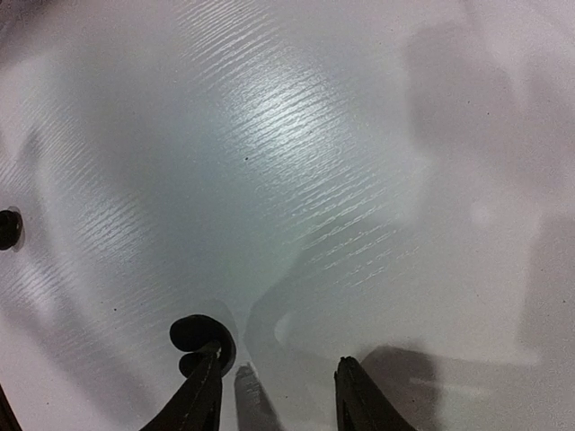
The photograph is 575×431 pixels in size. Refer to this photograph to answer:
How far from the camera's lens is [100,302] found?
12.6 cm

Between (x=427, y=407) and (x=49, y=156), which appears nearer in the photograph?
(x=427, y=407)

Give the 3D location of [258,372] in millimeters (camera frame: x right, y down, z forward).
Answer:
(-8, 61, 110)

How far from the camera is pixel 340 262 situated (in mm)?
110

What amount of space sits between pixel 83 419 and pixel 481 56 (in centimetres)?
27.9

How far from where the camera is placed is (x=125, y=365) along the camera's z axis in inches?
4.75

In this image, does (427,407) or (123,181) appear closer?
(427,407)

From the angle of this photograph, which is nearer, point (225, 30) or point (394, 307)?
point (394, 307)

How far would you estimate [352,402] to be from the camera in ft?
0.236

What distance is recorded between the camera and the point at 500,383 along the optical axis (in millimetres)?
91

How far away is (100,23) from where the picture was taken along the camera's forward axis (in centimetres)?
15.2

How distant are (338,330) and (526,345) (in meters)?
0.083

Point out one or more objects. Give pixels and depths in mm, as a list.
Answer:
- black earbud [201,336]: 113 mm

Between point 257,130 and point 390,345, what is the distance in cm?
9.9

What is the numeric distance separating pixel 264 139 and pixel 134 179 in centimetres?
6.3

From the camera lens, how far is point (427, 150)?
10.8 centimetres

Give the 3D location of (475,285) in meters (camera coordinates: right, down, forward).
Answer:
(0.075, 0.027, 0.099)

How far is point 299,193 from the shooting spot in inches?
4.54
